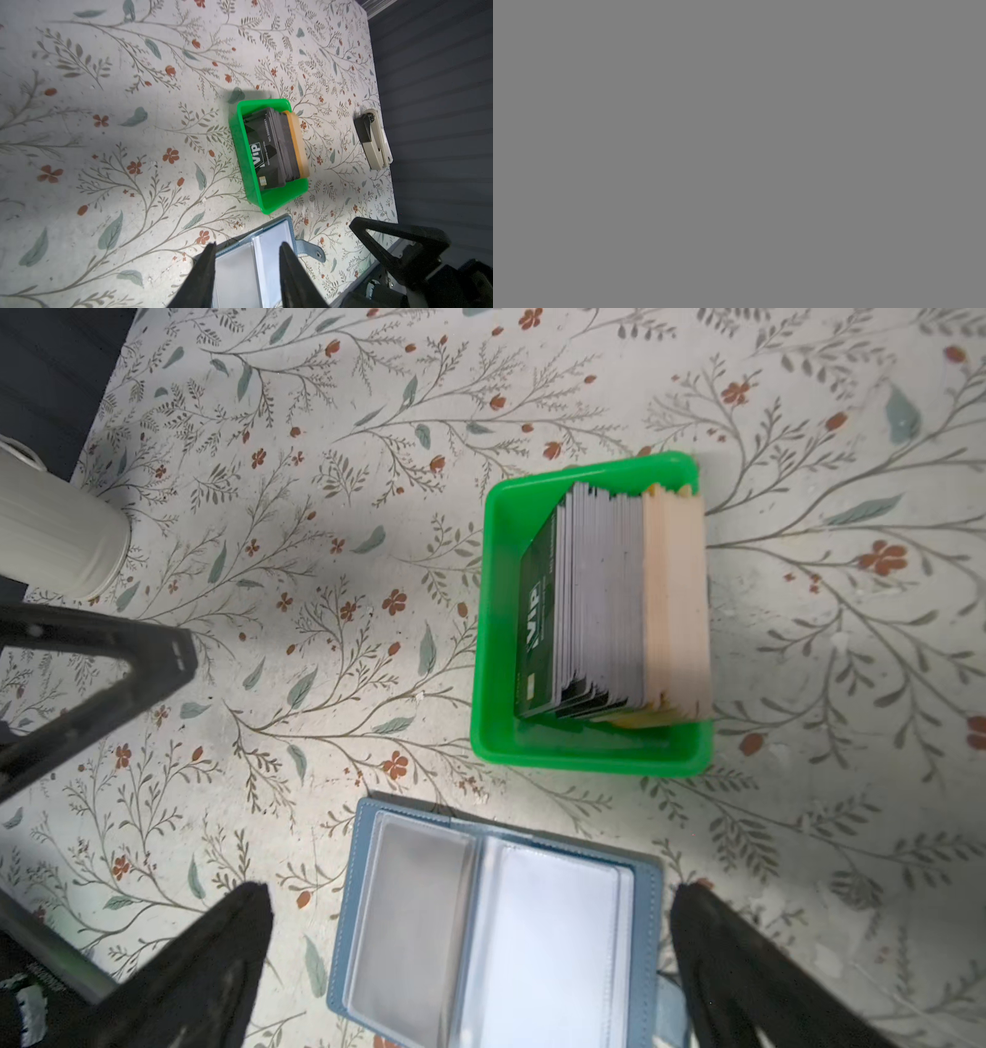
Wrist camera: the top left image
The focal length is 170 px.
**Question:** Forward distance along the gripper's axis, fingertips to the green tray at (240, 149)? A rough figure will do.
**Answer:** The approach-axis offset between the TCP and the green tray at (240, 149) is 6 inches.

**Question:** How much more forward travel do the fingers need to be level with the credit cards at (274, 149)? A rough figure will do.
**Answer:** The gripper's remaining advance to be level with the credit cards at (274, 149) is 5 inches.

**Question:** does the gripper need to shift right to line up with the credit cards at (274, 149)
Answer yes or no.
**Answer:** Yes.

